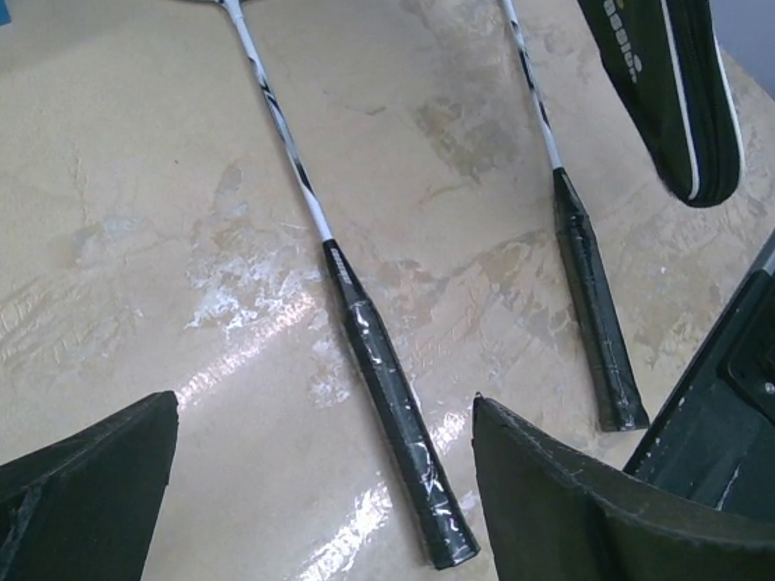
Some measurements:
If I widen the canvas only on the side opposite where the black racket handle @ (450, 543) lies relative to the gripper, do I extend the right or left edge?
Left.
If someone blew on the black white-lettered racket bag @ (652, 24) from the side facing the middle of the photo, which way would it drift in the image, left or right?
Right.
